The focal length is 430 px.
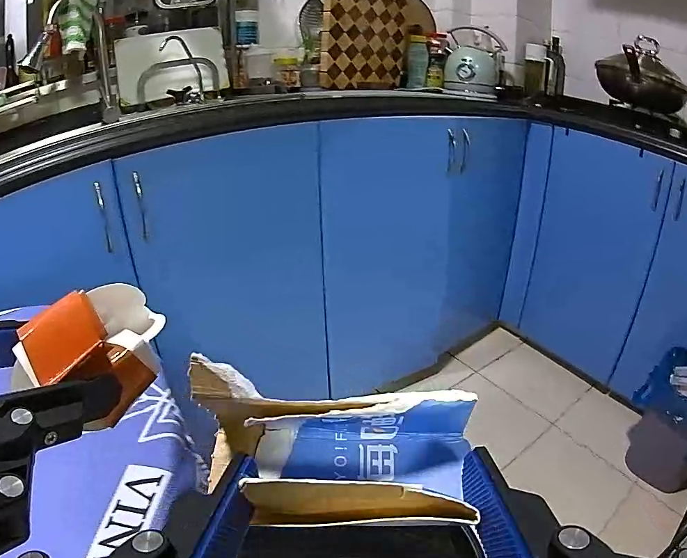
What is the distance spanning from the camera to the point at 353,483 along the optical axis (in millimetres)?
92

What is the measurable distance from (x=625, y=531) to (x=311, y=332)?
0.875 metres

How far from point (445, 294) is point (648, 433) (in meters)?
0.666

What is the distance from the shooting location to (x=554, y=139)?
1.066 meters

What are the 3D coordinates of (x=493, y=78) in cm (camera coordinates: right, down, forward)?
(49.6, -70.5, 128.7)

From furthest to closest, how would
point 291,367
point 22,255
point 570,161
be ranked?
point 570,161
point 291,367
point 22,255

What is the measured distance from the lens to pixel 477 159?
3.393 ft

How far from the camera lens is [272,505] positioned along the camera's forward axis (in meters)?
0.096

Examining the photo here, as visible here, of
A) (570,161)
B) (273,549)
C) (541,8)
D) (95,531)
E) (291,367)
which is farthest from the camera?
(541,8)

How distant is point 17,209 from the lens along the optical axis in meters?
0.490

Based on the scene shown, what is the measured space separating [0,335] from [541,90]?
5.419 feet

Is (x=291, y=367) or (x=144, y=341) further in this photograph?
(x=291, y=367)

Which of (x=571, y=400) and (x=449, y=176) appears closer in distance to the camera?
(x=449, y=176)

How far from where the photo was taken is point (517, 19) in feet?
4.156

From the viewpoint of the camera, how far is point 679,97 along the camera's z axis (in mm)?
889

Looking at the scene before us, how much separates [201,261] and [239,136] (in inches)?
8.77

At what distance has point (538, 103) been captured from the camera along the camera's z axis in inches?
54.40

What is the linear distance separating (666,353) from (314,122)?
39.63 inches

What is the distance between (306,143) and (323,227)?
17.4cm

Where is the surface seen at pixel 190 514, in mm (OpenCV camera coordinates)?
(-33, 48, 76)

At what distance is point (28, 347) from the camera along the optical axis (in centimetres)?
12.1

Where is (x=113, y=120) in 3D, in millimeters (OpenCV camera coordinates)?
(-524, -383, 836)

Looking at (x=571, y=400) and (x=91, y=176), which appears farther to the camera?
(x=571, y=400)
